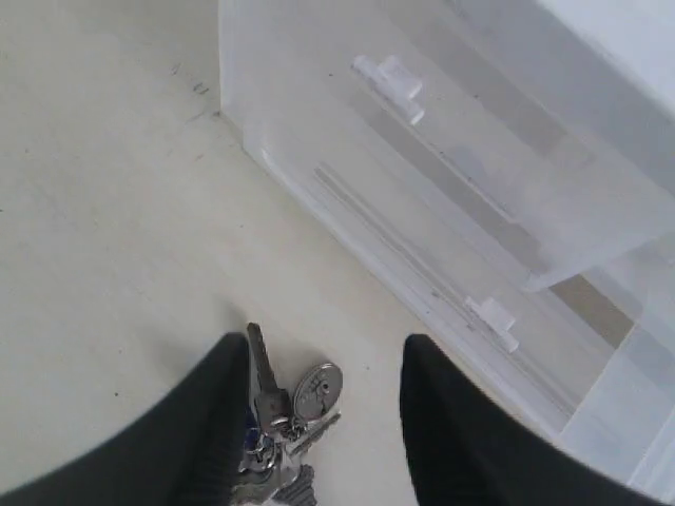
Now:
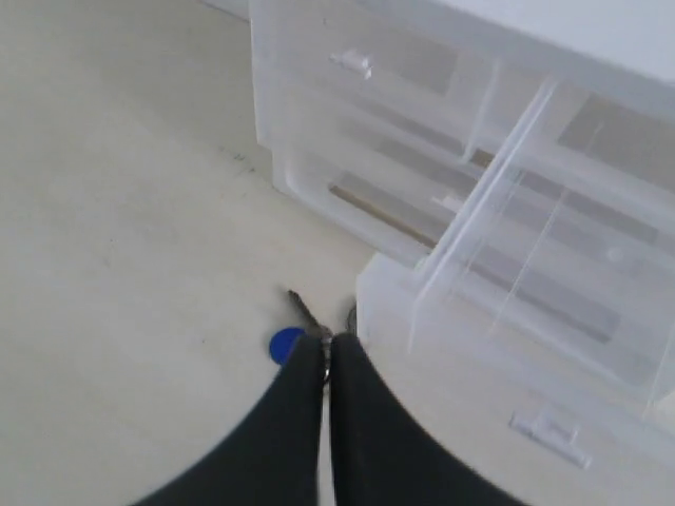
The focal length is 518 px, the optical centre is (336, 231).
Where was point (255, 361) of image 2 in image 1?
hidden
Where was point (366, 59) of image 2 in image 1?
[417, 85]
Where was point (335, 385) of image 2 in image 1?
on the gripper
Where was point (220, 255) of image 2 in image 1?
[155, 257]
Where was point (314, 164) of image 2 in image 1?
[302, 152]
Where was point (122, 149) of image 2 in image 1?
[28, 49]
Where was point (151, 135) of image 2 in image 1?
[72, 29]
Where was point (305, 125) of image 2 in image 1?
[294, 115]
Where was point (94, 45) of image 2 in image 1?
out of view
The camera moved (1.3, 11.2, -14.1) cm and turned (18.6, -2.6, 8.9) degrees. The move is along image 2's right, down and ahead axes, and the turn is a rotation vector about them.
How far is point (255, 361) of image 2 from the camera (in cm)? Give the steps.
Match in image 1: hidden, so can't triangulate
Depth ≈ 37.4 cm
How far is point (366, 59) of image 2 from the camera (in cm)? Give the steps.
Match in image 1: (417, 85)
Lens distortion: small
Without the rotation = (417, 85) rotated by (-18.6, 2.6, -8.9) degrees = (428, 244)
Disparity in y = 244 − 59 = 185 px
Pixels from centre = 244 − 231 = 13 px
Depth = (focal length × move down − pixels from centre × move ahead) / disparity = (518 × 11.2 − 13 × (-14.1)) / 185 = (5801.6 − (-183.3)) / 185 = 5984.9 / 185 = 32.4 cm
